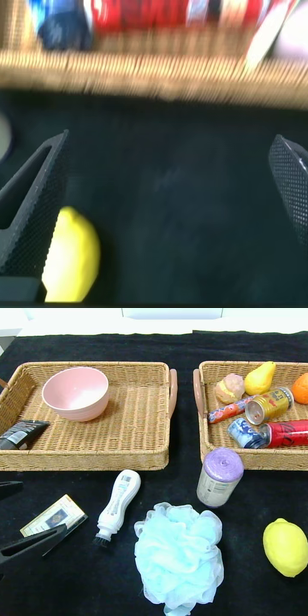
- closest to cam between point (197,97) and point (79,60)?
[1] point (79,60) [2] point (197,97)
- 1
- How far is the lemon at (71,256) from where the picture was taken?
[1] 0.223 metres [2] 0.413 metres
- 1
- Can you tell me which is farther away, point (79,52) or point (277,74)?
[1] point (79,52) [2] point (277,74)
- 1
- depth of point (185,169)
[1] 0.559 metres [2] 1.161 metres [3] 0.130 metres [4] 0.269 metres
- 4
